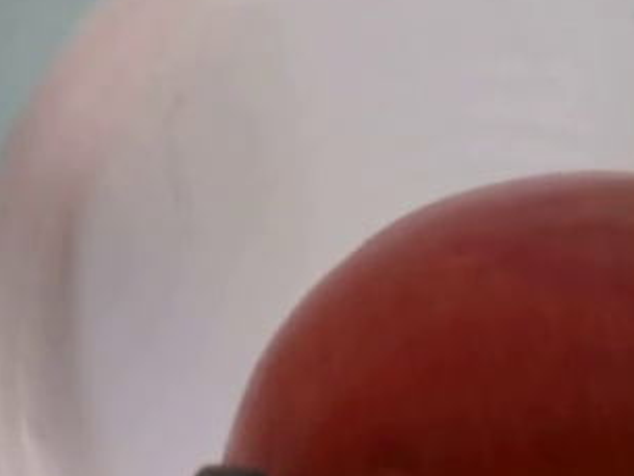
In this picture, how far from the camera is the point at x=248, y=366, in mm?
227 mm
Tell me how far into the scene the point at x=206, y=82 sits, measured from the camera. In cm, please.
22.0 cm
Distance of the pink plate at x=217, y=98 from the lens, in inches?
8.7 in
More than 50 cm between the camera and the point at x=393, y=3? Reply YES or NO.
NO
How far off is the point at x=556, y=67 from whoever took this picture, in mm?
229 mm
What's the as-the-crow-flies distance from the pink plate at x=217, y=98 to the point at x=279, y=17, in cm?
1.7 cm
